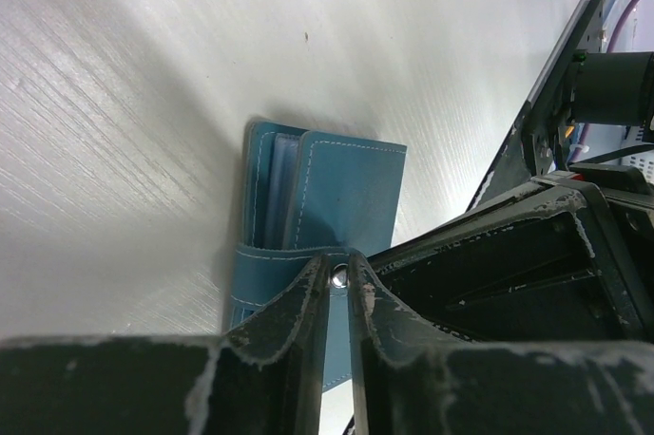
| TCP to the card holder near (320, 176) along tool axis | 1.9 cm |
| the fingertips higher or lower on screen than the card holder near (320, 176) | Lower |
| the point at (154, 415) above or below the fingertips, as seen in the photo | Below |
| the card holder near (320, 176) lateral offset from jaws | Left 0.5 cm |
